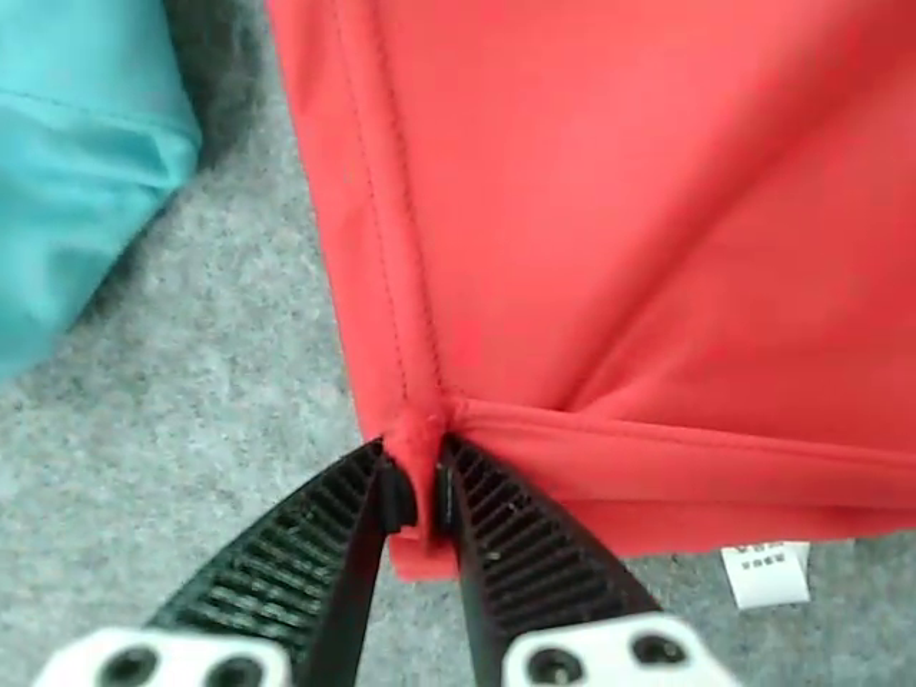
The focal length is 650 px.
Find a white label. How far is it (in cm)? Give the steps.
Pixel: (766, 566)
Edges: (729, 579), (806, 571)
Size in the image = √((806 - 729)² + (579 - 571)²) = 77 px
Physical size ≈ 1.5 cm
Depth = focal length · physical size / size in the image = 650 · 1.5 / 77 = 12.7 cm
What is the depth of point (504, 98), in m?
0.119
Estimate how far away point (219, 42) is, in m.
0.123
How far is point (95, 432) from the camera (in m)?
0.142
